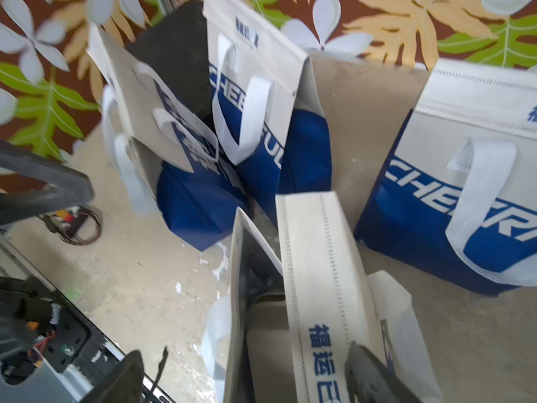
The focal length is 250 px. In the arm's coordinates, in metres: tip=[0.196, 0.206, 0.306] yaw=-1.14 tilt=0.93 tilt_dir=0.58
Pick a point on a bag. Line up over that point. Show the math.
Bag: pixel (483, 207)
Where the gripper would land: (287, 354)
Error right in the picture ≈ 0.180 m
Error up in the picture ≈ 0.107 m
Picture right, in the arm's axes = (cos(yaw), sin(yaw)) = (cos(-1.14), sin(-1.14)) = (0.418, -0.909)
Picture up, in the arm's axes = (-sin(yaw), cos(yaw)) = (0.909, 0.418)
Move = error right × picture right + error up × picture up = 0.180 × (0.418, -0.909) + 0.107 × (0.909, 0.418) = (0.173, -0.119) m
New position = tip + move = (0.196, 0.206) + (0.173, -0.119) = (0.369, 0.087) m
Length of the move = √(0.173² + (-0.119)²) = 0.210 m
Already lined up (within 0.02 m)? 0.210 ≥ 0.02, so no
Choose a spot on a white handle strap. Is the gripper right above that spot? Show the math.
White handle strap: pixel (143, 204)
Where the gripper would land: (287, 354)
Error right in the picture ≈ -0.162 m
Error up in the picture ≈ 0.157 m
Picture right, in the arm's axes = (cos(yaw), sin(yaw)) = (cos(-1.14), sin(-1.14)) = (0.418, -0.909)
Picture up, in the arm's axes = (-sin(yaw), cos(yaw)) = (0.909, 0.418)
Move = error right × picture right + error up × picture up = -0.162 × (0.418, -0.909) + 0.157 × (0.909, 0.418) = (0.075, 0.213) m
New position = tip + move = (0.196, 0.206) + (0.075, 0.213) = (0.271, 0.419) m
Length of the move = √(0.075² + 0.213²) = 0.226 m
Lined up (within 0.02 m)? 0.226 ≥ 0.02, so no
